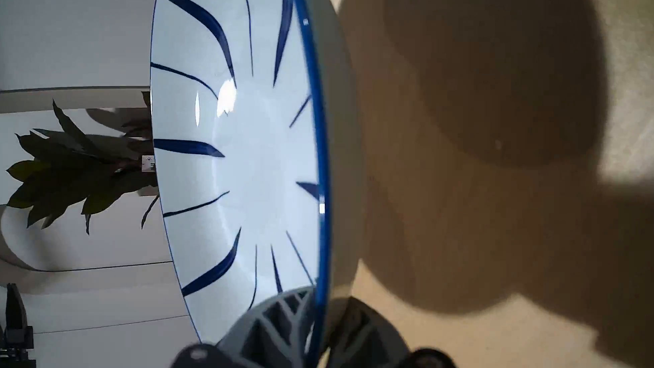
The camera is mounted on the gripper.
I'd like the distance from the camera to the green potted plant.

around 114.3 centimetres

